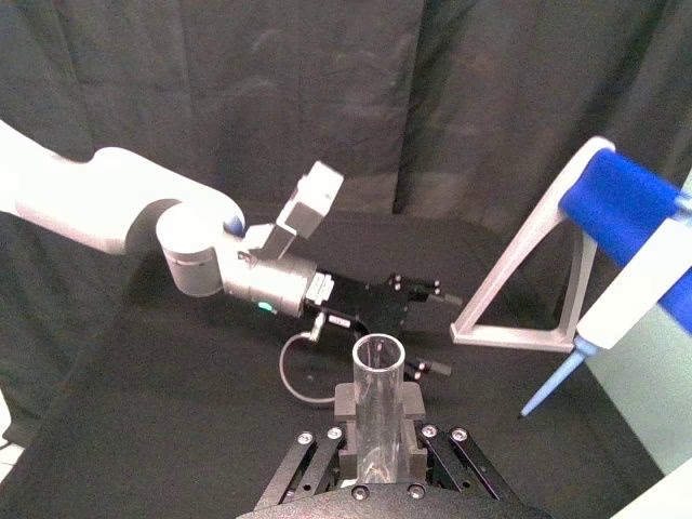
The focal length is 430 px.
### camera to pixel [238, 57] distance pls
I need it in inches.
about 27.3 in

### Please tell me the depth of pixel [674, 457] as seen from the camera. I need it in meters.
about 0.742 m

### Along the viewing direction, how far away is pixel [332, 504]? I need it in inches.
about 3.7 in

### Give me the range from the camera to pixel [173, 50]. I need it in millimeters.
about 696 mm

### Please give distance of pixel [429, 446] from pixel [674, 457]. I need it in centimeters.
about 87.3 cm

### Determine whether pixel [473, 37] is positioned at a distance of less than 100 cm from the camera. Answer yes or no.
yes

